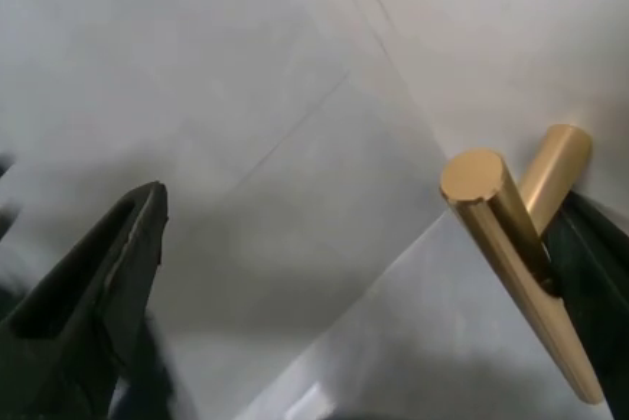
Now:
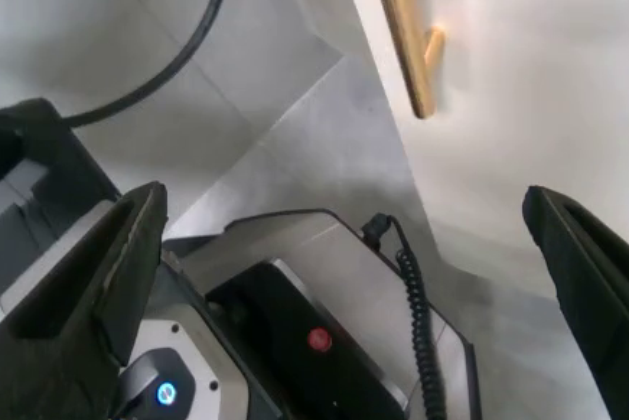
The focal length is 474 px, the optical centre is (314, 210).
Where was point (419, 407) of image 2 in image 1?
out of view
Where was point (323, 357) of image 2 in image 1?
out of view
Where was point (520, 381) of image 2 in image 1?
out of view
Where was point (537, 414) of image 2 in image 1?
out of view
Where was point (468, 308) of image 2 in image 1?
out of view
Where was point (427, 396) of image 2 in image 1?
out of view
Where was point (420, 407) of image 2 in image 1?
out of view
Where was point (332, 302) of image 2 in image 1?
out of view
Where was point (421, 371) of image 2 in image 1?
out of view
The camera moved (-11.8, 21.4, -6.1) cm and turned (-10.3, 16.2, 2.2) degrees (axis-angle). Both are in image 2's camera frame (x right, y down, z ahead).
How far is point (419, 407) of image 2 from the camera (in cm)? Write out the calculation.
Same point in image 1: out of view, so can't triangulate
Depth by eye ≈ 50.9 cm
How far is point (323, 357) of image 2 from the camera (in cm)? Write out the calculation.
Same point in image 1: out of view, so can't triangulate
Depth by eye ≈ 56.0 cm
